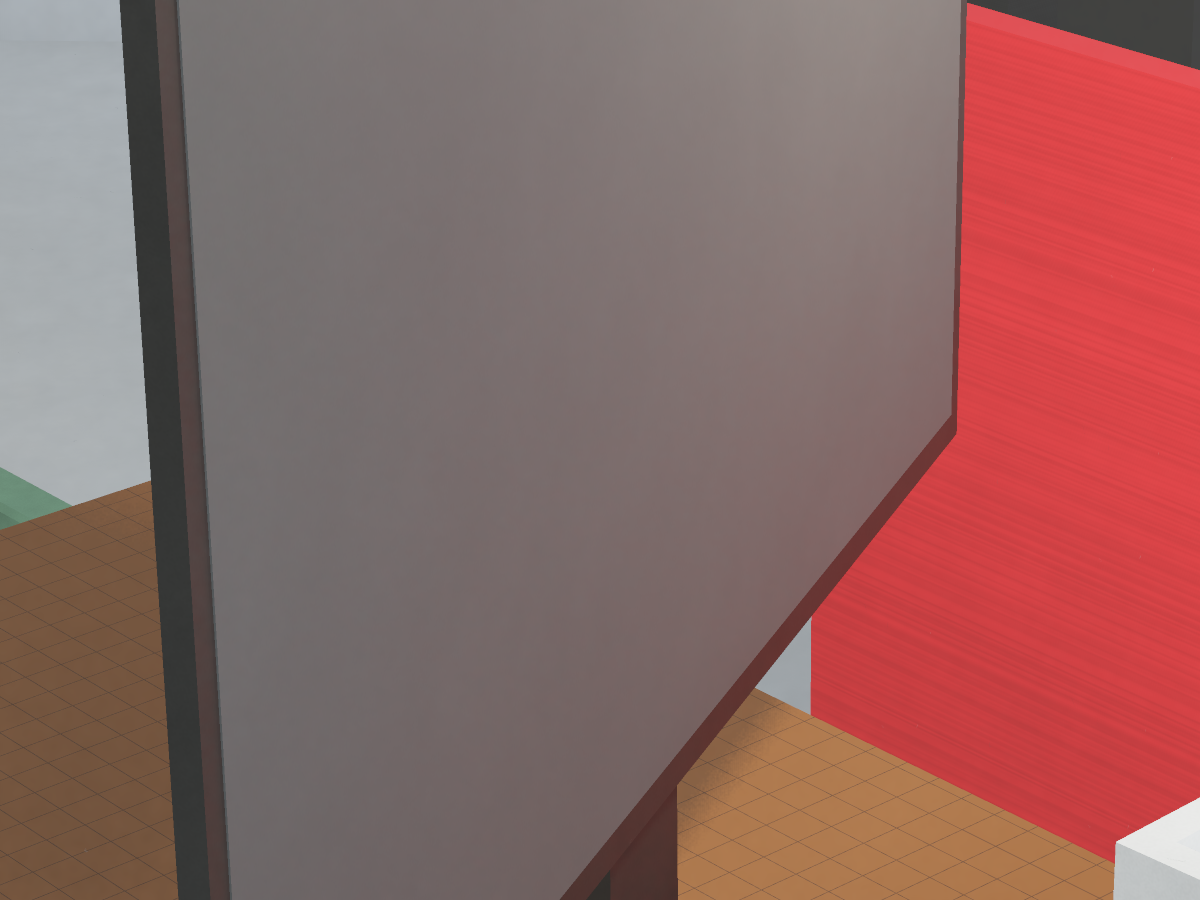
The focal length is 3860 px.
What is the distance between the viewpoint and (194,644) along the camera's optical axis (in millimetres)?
823

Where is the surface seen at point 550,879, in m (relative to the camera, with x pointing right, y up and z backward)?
(-0.013, -0.116, -1.047)

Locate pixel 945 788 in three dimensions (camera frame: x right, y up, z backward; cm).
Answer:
(12.4, -12.2, -139.0)

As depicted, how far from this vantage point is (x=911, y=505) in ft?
6.233

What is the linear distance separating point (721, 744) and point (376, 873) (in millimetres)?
501

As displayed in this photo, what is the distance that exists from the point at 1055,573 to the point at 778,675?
3.905 feet

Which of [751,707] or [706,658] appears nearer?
[706,658]

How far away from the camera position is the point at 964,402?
1850mm

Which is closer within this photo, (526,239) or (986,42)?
(526,239)

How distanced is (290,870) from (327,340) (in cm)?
12.3

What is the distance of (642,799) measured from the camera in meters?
1.111

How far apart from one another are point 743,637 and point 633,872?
84mm

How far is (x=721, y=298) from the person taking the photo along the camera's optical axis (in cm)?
111.5

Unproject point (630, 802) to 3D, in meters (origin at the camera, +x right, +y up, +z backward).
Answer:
(0.009, -0.100, -1.100)

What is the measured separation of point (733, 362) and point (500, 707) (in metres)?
0.178

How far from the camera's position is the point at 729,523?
3.771ft

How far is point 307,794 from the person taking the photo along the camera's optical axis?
0.888 metres

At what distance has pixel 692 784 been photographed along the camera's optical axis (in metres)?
1.395

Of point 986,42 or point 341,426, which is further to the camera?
point 986,42

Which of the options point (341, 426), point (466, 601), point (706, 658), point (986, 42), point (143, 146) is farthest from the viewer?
point (986, 42)

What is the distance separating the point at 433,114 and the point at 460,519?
0.353 feet

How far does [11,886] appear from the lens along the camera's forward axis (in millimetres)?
1334

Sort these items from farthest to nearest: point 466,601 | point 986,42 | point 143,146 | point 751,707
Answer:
point 986,42, point 751,707, point 466,601, point 143,146
